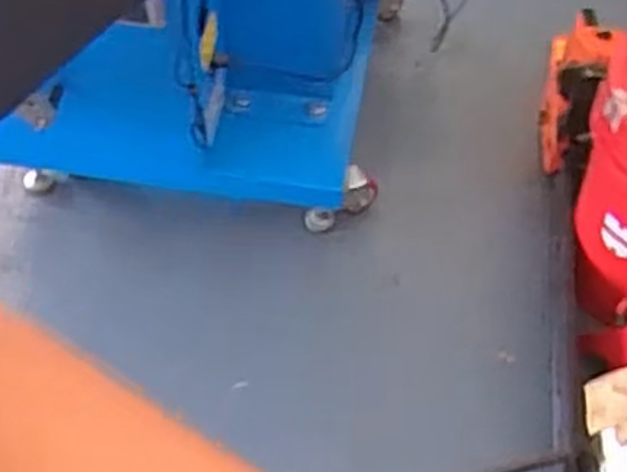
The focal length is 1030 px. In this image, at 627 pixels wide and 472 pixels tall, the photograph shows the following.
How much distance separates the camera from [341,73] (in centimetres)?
161.5

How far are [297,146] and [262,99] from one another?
0.092 metres

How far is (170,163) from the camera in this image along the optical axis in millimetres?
1553

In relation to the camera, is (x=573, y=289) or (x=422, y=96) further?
(x=422, y=96)

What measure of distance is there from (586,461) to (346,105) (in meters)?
0.655

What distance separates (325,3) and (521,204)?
478mm

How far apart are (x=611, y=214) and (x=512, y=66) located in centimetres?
48.4

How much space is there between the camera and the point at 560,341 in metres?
1.550

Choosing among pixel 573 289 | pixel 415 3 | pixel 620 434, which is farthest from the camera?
pixel 415 3

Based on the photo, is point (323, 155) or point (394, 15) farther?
point (394, 15)

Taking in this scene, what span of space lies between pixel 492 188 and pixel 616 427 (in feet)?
2.066

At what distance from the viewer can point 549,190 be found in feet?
5.543

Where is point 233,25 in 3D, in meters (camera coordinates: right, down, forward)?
(-0.119, -0.316, 1.558)

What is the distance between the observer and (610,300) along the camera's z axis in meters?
1.477

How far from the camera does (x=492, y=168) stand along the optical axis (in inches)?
70.10

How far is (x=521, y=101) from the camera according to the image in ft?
5.815

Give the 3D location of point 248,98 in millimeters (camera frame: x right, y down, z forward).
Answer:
(-102, -216, 1628)

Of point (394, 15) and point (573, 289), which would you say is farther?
point (394, 15)

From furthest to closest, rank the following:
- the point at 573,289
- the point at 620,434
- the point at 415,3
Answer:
the point at 415,3 → the point at 573,289 → the point at 620,434

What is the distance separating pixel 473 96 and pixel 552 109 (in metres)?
0.207

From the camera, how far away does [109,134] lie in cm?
152.1

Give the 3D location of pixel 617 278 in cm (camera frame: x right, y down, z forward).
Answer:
(43.7, 6.2, 144.8)

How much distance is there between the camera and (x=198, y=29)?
144.8 cm
